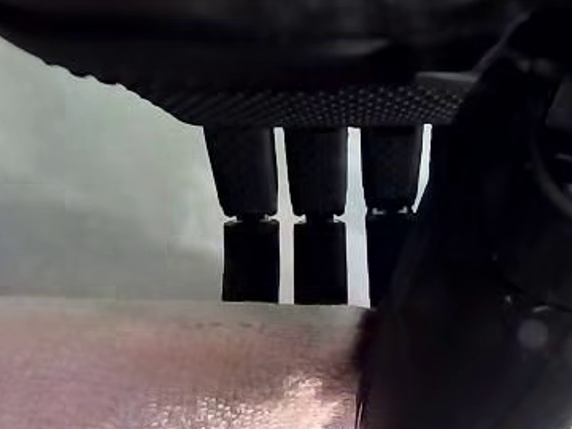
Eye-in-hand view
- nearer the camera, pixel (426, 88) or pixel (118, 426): Pixel (426, 88).
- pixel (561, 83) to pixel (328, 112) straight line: 4 cm.
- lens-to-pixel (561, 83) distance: 5 cm.
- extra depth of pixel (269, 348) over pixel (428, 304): 3 cm.
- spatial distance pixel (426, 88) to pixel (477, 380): 4 cm.
